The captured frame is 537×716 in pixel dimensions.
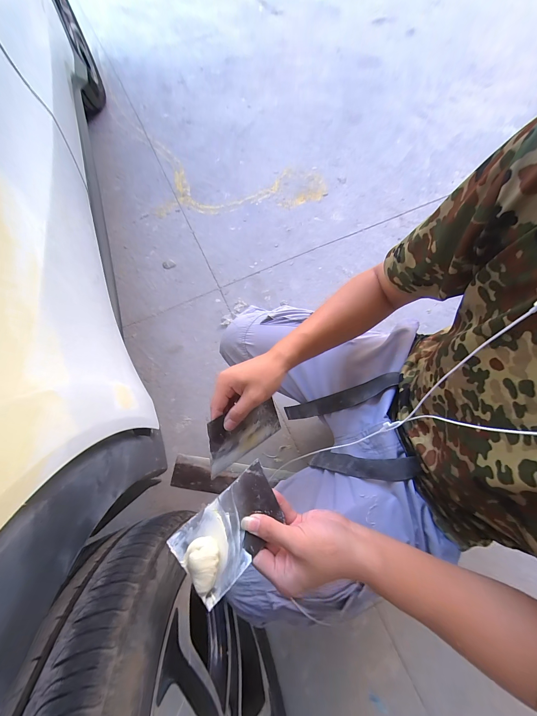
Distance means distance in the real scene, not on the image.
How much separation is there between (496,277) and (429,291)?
0.371 feet

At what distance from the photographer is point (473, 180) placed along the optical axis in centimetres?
24.8

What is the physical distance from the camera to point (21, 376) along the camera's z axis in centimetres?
18.7

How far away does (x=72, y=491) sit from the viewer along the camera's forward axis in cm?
21.3

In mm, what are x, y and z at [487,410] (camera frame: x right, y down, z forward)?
(220, 53, 251)

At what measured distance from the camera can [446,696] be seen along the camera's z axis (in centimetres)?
56.1

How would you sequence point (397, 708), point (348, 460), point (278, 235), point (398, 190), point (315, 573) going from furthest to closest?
point (398, 190) > point (278, 235) > point (397, 708) > point (348, 460) > point (315, 573)

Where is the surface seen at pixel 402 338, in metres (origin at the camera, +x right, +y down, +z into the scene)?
(0.253, -0.037, 0.473)

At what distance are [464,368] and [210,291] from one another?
2.802 feet

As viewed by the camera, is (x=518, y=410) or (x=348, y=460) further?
(x=348, y=460)

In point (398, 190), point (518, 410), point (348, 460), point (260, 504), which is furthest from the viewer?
point (398, 190)

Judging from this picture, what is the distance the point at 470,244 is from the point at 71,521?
43.4 centimetres

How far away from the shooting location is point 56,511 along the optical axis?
0.192 meters

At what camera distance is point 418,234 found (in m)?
0.312

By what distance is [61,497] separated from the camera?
201 mm

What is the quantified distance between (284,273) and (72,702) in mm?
1013

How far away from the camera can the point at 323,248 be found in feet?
3.369

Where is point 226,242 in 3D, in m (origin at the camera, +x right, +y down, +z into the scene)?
(-0.176, -0.488, 1.053)

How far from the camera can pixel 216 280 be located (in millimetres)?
978

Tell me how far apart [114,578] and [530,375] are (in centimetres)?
46.3

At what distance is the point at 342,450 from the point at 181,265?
36.34 inches

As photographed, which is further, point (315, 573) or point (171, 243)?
point (171, 243)

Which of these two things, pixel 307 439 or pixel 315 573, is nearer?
pixel 315 573
